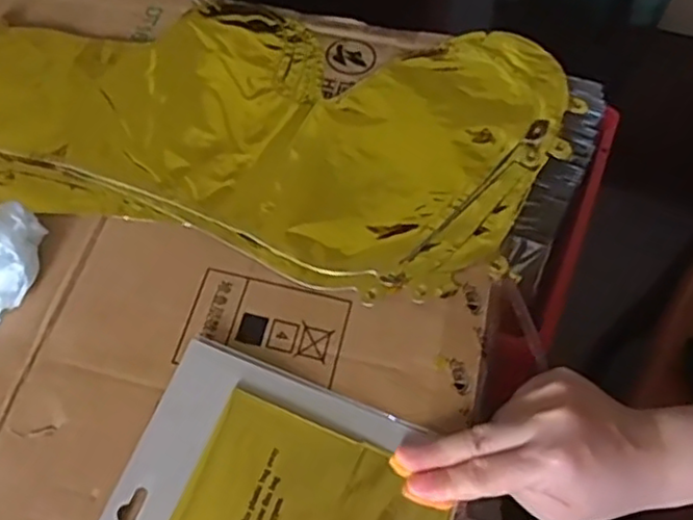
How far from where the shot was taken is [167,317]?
40.8cm

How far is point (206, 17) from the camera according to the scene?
54.0cm

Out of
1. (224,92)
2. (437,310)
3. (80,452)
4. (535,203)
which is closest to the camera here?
(80,452)

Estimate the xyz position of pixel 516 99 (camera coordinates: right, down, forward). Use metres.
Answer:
(0.123, -0.116, 0.516)

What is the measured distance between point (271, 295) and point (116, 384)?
102 millimetres

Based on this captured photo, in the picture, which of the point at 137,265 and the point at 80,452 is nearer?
the point at 80,452

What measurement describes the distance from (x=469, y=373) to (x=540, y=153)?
176 mm

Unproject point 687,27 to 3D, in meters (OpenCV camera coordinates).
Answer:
(0.917, -0.625, 1.947)

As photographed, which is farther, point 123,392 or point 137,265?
point 137,265

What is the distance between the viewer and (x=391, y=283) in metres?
0.427

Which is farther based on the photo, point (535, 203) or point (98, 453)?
point (535, 203)

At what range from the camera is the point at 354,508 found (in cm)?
35.7

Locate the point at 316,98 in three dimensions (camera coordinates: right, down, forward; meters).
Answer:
(-0.022, -0.116, 0.509)

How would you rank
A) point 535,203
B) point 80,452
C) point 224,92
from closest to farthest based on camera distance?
point 80,452 → point 224,92 → point 535,203

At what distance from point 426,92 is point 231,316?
22.4 centimetres

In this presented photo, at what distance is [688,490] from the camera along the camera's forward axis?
1.221 ft

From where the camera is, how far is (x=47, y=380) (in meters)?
0.382

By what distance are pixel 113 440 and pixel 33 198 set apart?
0.180 m

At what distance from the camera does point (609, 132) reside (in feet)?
2.812

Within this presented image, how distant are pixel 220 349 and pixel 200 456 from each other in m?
0.060

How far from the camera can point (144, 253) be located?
0.430m

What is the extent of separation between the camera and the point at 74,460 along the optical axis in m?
0.360

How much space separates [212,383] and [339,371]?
0.072m
